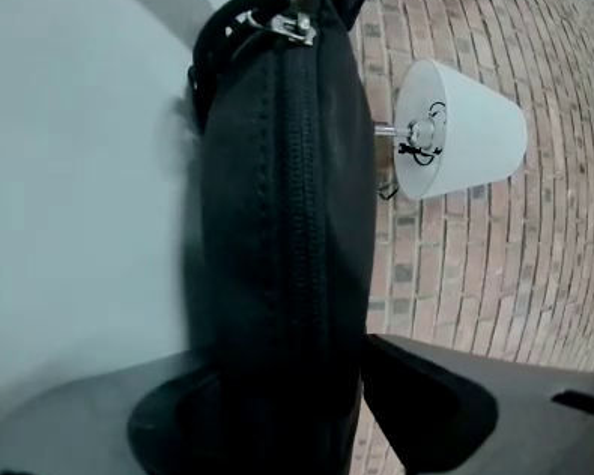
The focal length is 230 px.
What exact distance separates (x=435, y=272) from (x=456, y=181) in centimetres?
25.1

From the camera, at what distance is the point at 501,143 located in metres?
0.229

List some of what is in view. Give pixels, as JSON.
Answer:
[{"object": "backpack", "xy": [283, 221]}]

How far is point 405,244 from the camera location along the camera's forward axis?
0.448 meters

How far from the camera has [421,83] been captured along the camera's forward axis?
0.948ft

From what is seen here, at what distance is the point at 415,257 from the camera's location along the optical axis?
1.471 feet

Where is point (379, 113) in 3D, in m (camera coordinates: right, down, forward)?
(0.171, -0.262, 0.420)

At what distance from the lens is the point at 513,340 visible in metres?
0.441

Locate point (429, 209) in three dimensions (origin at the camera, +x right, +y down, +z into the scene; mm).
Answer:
(280, -58, 432)

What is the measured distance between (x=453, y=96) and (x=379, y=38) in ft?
1.147

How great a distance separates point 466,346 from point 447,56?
72.1 centimetres

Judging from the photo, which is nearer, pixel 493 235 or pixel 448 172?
pixel 448 172

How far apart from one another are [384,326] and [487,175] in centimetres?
37.3

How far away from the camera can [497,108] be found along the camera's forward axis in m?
0.215

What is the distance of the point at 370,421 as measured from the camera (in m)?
0.512

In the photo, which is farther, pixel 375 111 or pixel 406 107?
pixel 375 111

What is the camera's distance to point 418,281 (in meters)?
0.454

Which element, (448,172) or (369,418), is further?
(369,418)
